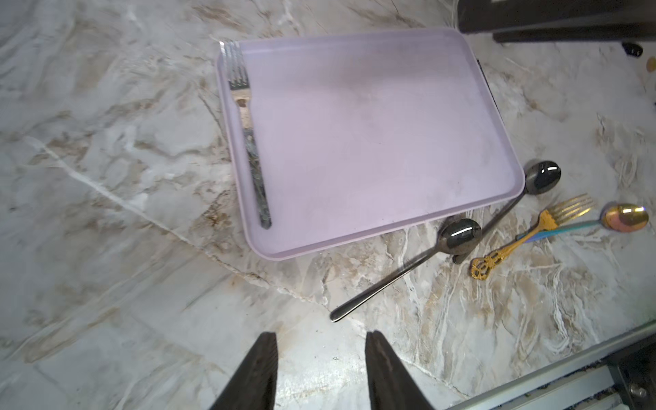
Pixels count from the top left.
[request] What planar nudge makes the fingers point straight at the tray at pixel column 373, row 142? [mm]
[reply] Right by 62 mm, then up by 27 mm
[request] How far must the arm move sideways so the gripper is aligned with the likeliest spoon? [mm]
[reply] Right by 88 mm
[request] Ignoring left-right and up-down, how far ahead of the fingers along the gripper's pointing direction is the tray? [mm]
[reply] Approx. 237 mm
[request] find the forward offset of the likeliest spoon from the fingertips along the approach axis
[mm]
[reply] Approx. 143 mm
